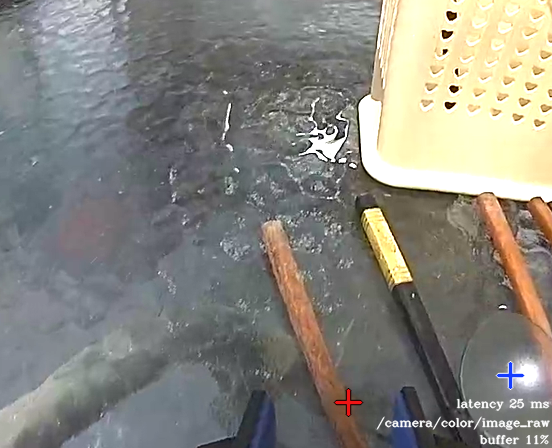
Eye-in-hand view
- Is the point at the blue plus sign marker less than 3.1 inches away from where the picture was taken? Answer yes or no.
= No
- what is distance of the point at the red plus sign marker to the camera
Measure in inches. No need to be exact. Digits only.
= 5
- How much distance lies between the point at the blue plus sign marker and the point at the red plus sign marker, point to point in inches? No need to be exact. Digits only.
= 2
